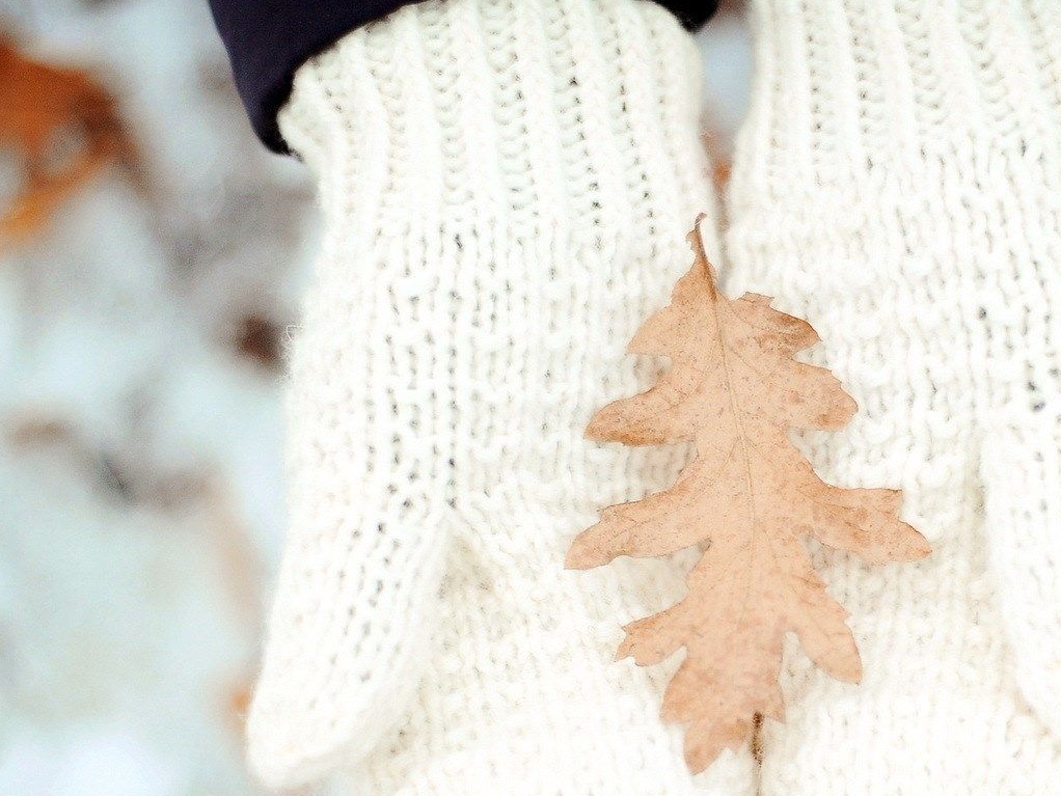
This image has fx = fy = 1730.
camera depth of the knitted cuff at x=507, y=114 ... 41.8 centimeters
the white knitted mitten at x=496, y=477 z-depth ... 40.1 centimeters
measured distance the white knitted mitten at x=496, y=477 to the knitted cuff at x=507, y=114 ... 9.0 centimeters
